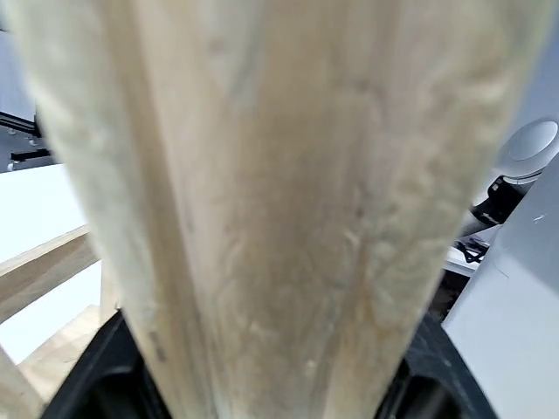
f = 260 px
**Find the distance between the spot at pixel (346,65) and the camera. Answer in a sentence.**
The camera is 3.6 cm from the spot at pixel (346,65).

**how far away is the spot at pixel (383,270) from the camera in this shot
Answer in a sentence.**
The spot at pixel (383,270) sits about 4.8 cm away.

**Which sits closer to the camera, the spot at pixel (65,353) or the spot at pixel (139,100), in this frame? Answer in a sentence.**
The closer one is the spot at pixel (139,100).

**What is the distance between the camera and the spot at pixel (400,258)? Tell me briefly.**
About 4.7 cm from the camera.

**What's the camera's distance to the spot at pixel (228,121)? Answer in a sentence.**
It's roughly 3.7 cm from the lens.

**What is the true 3D distance from the spot at pixel (228,121) to the spot at pixel (65,353)? Answer in a sentence.**
My estimate is 31.4 cm.

**Now find how far the spot at pixel (400,258) is from the spot at pixel (414,242). Tell me briefly.**
About 0.4 cm, straight-line.

